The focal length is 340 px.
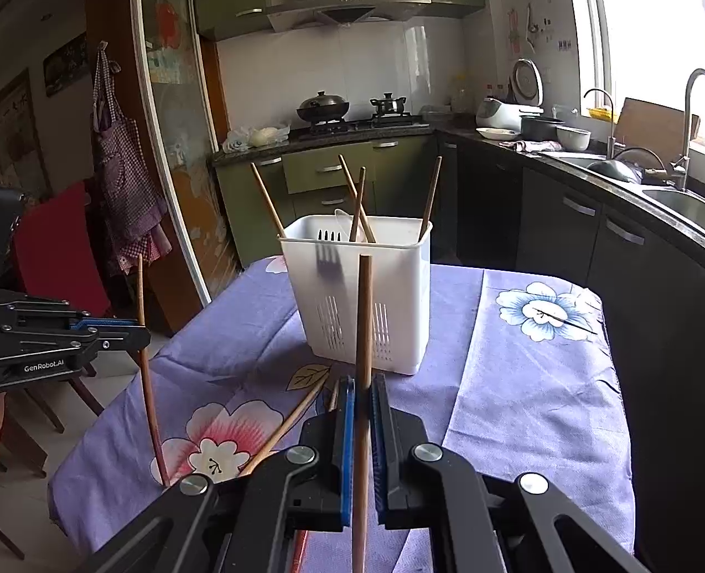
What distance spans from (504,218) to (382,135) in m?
0.869

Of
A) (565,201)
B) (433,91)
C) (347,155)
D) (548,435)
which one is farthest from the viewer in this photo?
(433,91)

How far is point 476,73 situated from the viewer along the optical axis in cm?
191.7

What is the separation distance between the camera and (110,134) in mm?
1015

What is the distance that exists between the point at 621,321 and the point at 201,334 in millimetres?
920

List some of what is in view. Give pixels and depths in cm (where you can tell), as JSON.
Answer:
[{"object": "sink", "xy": [691, 213]}, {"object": "wooden chopstick", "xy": [146, 385]}, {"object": "white plastic utensil holder", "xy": [403, 301], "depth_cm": 30.7}, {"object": "purple flowered tablecloth", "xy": [525, 385], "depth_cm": 32.0}]

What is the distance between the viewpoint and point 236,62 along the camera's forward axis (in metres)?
1.878

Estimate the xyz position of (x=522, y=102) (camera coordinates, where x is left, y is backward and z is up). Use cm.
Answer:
(-89.2, -145.6, 99.3)

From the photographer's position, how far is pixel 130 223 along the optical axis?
1196 mm

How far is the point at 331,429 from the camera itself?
8.8 cm

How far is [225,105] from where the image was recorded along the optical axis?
2.021m

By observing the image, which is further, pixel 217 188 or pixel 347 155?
pixel 217 188

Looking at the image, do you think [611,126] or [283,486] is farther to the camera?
[611,126]

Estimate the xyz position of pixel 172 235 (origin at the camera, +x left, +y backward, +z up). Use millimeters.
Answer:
(786, -1341, 232)

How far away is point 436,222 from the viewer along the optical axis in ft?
6.803

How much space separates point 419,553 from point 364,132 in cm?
187.6

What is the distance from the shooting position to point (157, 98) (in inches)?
44.78

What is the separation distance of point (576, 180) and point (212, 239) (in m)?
1.666
